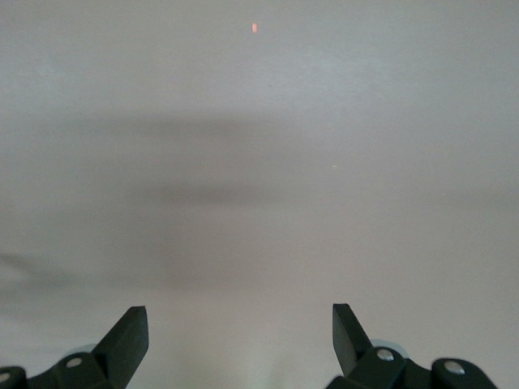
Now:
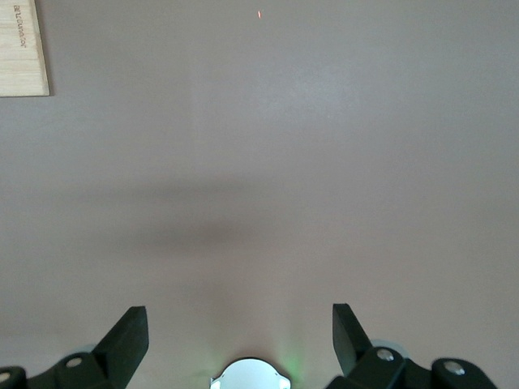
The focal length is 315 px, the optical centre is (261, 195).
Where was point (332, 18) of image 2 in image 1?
[349, 41]
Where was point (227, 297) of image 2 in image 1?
[196, 360]
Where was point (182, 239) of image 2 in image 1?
[143, 295]
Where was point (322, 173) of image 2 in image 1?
[318, 234]
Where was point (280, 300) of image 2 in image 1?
[258, 367]
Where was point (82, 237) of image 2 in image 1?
[21, 285]
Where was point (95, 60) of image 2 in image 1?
[30, 72]
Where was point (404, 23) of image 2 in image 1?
[443, 55]
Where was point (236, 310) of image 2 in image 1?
[205, 374]
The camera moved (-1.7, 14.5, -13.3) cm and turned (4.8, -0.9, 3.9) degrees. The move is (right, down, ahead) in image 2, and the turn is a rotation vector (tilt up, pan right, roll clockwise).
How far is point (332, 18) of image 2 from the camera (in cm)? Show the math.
Same point in image 1: (349, 41)
Lens distortion: small
With the camera's turn undone = (349, 41) rotated by (-4.8, 0.9, -3.9) degrees = (342, 66)
Parallax in y = 66 − 18 = 48 px
Pixels from centre = 66 − 195 = -129 px
Depth = (focal length × move down − pixels from centre × move ahead) ÷ parallax = (315 × 14.5 − (-129) × (-13.3)) ÷ 48 = (4567.5 − 1715.7) ÷ 48 = 2851.8 ÷ 48 = 59.4 cm
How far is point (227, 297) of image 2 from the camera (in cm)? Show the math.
Same point in image 1: (196, 360)
Lens distortion: small
With the camera's turn undone = (196, 360) rotated by (-4.8, 0.9, -3.9) degrees = (211, 399)
Parallax in y = 399 − 297 = 102 px
Pixels from centre = 399 − 195 = 204 px
Depth = (focal length × move down − pixels from centre × move ahead) ÷ parallax = (315 × 14.5 − 204 × (-13.3)) ÷ 102 = (4567.5 − (-2713.2)) ÷ 102 = 7280.7 ÷ 102 = 71.4 cm
